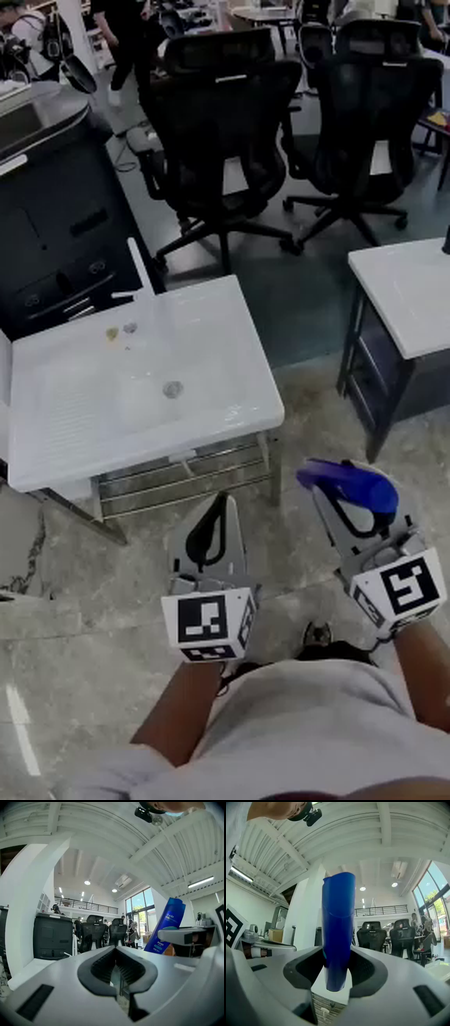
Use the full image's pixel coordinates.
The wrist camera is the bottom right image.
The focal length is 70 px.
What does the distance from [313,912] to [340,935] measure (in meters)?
1.067

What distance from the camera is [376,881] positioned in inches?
196.25

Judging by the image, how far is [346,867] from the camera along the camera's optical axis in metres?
4.351

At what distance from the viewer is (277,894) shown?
240.2 cm

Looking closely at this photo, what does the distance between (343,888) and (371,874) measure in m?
5.880

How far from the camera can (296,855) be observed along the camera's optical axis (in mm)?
1138

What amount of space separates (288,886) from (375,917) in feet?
19.788

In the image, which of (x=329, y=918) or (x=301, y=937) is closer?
(x=329, y=918)

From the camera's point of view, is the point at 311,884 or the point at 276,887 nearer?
the point at 311,884

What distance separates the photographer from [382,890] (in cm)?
542.7

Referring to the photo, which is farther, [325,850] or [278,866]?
[278,866]

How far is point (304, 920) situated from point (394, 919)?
631.8cm

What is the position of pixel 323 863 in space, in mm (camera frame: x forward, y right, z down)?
(1361, -335, -1163)

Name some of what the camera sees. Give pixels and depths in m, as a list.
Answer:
- blue bottle (338, 921): 0.066 m

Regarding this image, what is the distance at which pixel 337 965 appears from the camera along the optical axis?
7.2 centimetres

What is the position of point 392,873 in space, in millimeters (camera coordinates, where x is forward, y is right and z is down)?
(3792, 3891, -2906)

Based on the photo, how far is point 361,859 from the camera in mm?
1163

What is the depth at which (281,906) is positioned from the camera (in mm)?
2024
